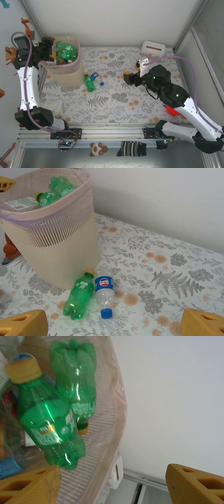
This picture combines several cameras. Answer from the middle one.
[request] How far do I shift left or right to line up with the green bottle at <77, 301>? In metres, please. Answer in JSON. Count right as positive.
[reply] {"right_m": -0.10}
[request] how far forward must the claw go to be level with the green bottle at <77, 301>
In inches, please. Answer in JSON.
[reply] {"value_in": 12}
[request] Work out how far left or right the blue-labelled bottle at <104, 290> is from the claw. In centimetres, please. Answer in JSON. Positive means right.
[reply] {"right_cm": -3}
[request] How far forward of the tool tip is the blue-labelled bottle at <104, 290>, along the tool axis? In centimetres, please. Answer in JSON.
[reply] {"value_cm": 34}
